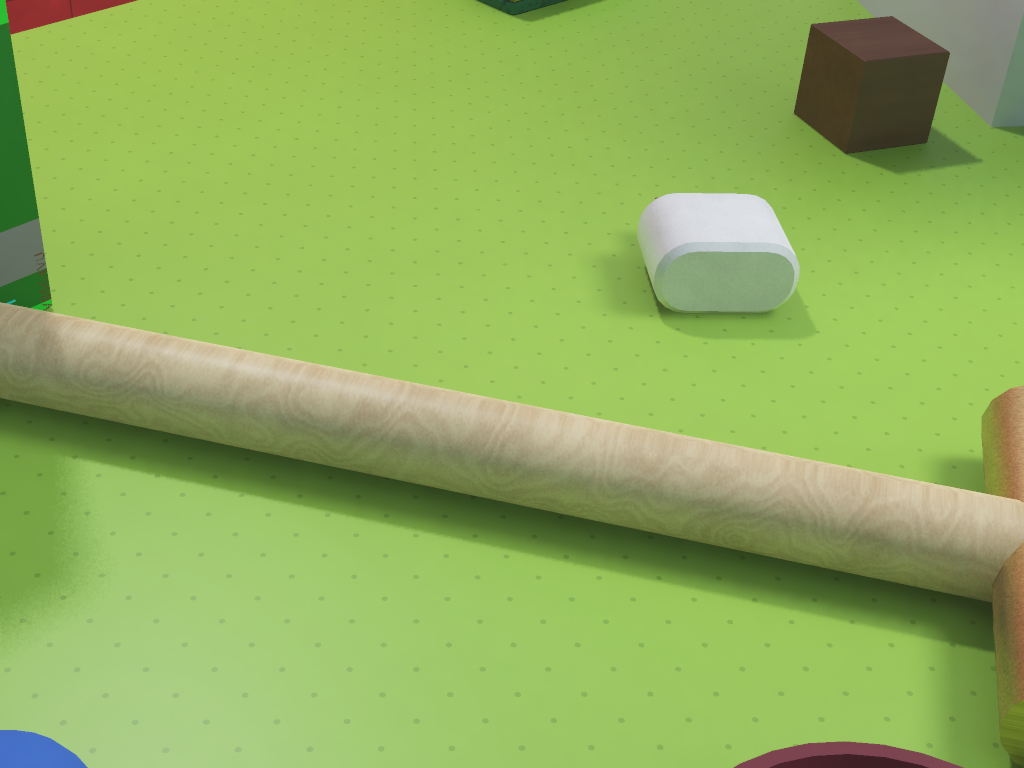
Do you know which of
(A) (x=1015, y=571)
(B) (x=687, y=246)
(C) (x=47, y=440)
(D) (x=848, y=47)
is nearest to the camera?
(A) (x=1015, y=571)

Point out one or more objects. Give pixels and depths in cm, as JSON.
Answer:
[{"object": "plug", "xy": [717, 253], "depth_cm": 41.6}]

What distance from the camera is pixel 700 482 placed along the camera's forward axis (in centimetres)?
32.7

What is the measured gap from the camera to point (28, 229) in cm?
39.1

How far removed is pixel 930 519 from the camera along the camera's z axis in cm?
31.9

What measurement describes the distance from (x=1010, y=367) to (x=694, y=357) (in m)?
0.096

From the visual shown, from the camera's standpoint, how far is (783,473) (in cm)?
32.7

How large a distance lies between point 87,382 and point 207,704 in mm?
101

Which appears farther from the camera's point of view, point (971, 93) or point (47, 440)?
point (971, 93)

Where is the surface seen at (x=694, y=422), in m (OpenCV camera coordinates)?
(0.051, 0.011, 0.384)

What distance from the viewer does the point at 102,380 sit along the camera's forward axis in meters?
0.351

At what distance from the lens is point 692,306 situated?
426mm

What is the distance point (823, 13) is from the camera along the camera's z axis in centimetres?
65.5

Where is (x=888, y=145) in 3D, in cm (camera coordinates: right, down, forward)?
(14.6, -9.3, 53.6)

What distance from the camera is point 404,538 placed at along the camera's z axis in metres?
0.338

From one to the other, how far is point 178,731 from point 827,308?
247mm

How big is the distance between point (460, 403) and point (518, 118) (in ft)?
0.740
